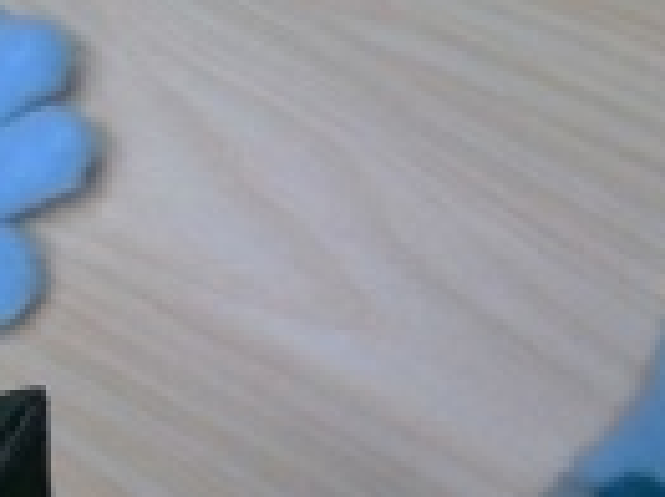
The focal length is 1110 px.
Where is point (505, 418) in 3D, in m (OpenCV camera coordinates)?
(0.030, 0.030, 0.192)

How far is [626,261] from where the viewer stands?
20.4 cm

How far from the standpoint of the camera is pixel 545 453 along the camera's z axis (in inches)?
7.41

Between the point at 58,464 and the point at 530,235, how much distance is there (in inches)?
3.80

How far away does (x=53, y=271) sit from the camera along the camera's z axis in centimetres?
21.6

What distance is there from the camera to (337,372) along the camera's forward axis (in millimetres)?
199

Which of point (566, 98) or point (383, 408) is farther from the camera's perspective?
point (566, 98)

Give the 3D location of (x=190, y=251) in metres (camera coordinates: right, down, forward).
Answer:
(-0.028, 0.001, 0.215)

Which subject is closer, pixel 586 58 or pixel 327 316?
pixel 327 316

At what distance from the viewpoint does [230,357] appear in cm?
20.3

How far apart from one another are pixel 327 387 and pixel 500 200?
0.049m

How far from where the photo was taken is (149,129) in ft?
0.750

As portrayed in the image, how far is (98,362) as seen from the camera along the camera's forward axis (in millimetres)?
205

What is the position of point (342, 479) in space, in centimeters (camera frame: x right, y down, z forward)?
(0.2, 4.0, 19.0)

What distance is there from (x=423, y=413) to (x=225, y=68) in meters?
0.086

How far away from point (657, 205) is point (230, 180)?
8.2 centimetres

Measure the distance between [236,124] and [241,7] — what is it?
2.9 centimetres

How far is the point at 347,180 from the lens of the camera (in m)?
0.218

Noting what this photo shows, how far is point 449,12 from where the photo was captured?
0.234m
